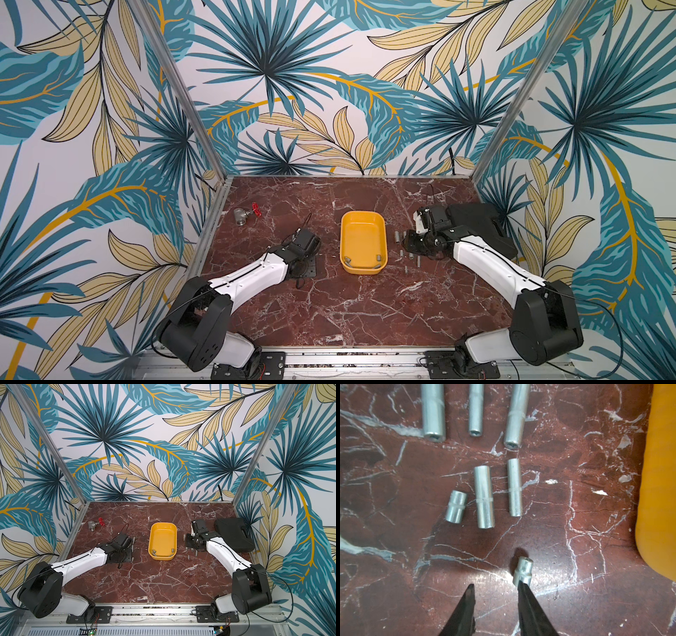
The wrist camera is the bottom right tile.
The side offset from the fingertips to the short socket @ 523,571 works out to 2.3 cm right.
